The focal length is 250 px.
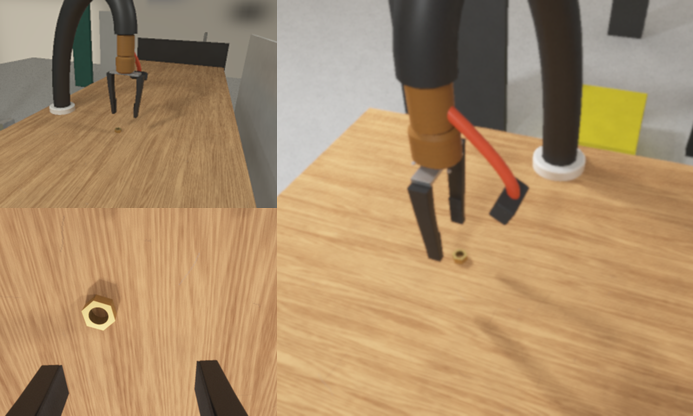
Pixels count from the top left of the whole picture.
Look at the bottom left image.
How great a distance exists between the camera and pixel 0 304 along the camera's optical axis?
17.4 centimetres

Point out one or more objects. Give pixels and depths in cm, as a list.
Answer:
- nut (96,319): 17.1 cm

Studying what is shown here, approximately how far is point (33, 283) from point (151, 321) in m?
0.08

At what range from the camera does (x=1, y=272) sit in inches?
6.41

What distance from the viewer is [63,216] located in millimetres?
146

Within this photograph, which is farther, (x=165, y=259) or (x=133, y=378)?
(x=133, y=378)

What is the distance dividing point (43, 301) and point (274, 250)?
152mm

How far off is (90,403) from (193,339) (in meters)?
0.10

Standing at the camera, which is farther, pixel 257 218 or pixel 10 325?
pixel 10 325

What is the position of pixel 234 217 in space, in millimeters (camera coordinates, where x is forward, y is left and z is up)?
(141, -56, 55)

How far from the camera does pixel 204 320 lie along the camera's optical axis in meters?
0.17

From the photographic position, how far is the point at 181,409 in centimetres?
21.5

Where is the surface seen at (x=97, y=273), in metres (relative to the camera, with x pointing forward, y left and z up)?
(0.161, 0.026, 0.024)

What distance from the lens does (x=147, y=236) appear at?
14.9 centimetres

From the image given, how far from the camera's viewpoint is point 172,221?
144 mm

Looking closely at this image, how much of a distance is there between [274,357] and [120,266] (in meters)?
0.14

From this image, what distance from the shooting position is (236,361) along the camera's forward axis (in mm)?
190
